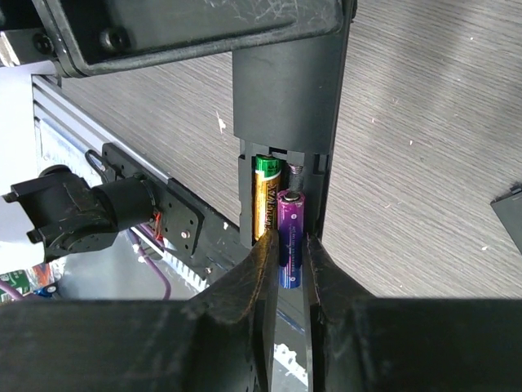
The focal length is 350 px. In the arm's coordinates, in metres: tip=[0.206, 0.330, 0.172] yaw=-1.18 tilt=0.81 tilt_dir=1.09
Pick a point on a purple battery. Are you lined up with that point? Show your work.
Purple battery: at (290, 224)
Going straight down, the gripper lands at: (408, 170)
Error right in the image ≈ 0.005 m (measured parallel to the ground, though from here the point appears left of the landing spot)
Error up in the image ≈ 0.009 m (measured parallel to the ground, though from here the point appears below the landing spot)
Image right, in the arm's axes = (cos(yaw), sin(yaw)) = (cos(-1.18), sin(-1.18)) = (0.381, -0.925)
Image up, in the arm's axes = (-sin(yaw), cos(yaw)) = (0.925, 0.381)
Move = error right × image right + error up × image up = 0.005 × (0.381, -0.925) + 0.009 × (0.925, 0.381) = (0.010, -0.001) m
Target = tip + move = (0.206, 0.330) + (0.010, -0.001) = (0.216, 0.329) m
Length of the move = √(0.010² + (-0.001)²) = 0.010 m
Lined up (within 0.02 m)? 0.010 < 0.02, so yes
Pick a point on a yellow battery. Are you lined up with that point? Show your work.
Yellow battery: at (264, 200)
Going straight down, the gripper lands at: (408, 170)
Error right in the image ≈ -0.008 m
Error up in the image ≈ 0.016 m (measured parallel to the ground, though from here the point appears below the landing spot)
Image right, in the arm's axes = (cos(yaw), sin(yaw)) = (cos(-1.18), sin(-1.18)) = (0.381, -0.925)
Image up, in the arm's axes = (-sin(yaw), cos(yaw)) = (0.925, 0.381)
Move = error right × image right + error up × image up = -0.008 × (0.381, -0.925) + 0.016 × (0.925, 0.381) = (0.012, 0.013) m
Target = tip + move = (0.206, 0.330) + (0.012, 0.013) = (0.218, 0.343) m
Length of the move = √(0.012² + 0.013²) = 0.018 m
Lined up (within 0.02 m)? 0.018 < 0.02, so yes
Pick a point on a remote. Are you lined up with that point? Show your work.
Remote: at (285, 90)
Going straight down, the gripper lands at: (408, 170)
Error right in the image ≈ 0.008 m (measured parallel to the ground, though from here the point appears left of the landing spot)
Error up in the image ≈ 0.059 m
Image right, in the arm's axes = (cos(yaw), sin(yaw)) = (cos(-1.18), sin(-1.18)) = (0.381, -0.925)
Image up, in the arm's axes = (-sin(yaw), cos(yaw)) = (0.925, 0.381)
Move = error right × image right + error up × image up = 0.008 × (0.381, -0.925) + 0.059 × (0.925, 0.381) = (0.058, 0.015) m
Target = tip + move = (0.206, 0.330) + (0.058, 0.015) = (0.264, 0.345) m
Length of the move = √(0.058² + 0.015²) = 0.060 m
Lined up (within 0.02 m)? 0.060 ≥ 0.02, so no
